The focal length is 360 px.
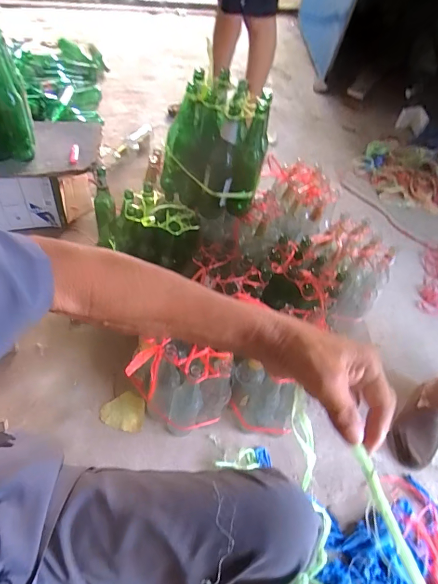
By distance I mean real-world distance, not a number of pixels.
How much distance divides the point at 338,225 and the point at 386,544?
0.804 metres

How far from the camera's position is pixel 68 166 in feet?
3.626

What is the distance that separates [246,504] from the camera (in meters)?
0.339

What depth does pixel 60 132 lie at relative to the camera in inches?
47.26

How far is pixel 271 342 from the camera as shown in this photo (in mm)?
326

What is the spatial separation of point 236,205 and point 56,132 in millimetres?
625

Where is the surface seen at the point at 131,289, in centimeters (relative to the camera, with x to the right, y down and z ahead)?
(-8.0, 0.1, 32.3)

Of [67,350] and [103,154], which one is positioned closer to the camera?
[67,350]

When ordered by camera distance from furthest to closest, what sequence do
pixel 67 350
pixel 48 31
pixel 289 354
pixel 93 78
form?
pixel 48 31
pixel 93 78
pixel 67 350
pixel 289 354

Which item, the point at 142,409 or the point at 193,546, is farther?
the point at 142,409

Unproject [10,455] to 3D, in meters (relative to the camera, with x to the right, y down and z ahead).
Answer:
(-0.272, 0.212, 0.417)

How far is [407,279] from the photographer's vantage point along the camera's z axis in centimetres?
132.9

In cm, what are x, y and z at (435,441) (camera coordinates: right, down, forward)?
(51.1, 36.3, 87.2)

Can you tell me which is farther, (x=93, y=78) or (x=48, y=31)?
(x=48, y=31)

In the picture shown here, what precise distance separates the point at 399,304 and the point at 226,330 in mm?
1123

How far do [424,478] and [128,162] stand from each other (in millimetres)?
1473

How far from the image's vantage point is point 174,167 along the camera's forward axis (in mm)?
1067

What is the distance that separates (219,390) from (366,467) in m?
0.527

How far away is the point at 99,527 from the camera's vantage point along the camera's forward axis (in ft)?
1.125

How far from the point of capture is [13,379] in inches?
34.49

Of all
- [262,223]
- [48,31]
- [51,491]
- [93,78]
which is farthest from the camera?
[48,31]

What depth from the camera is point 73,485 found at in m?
0.378

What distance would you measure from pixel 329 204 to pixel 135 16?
1.722m
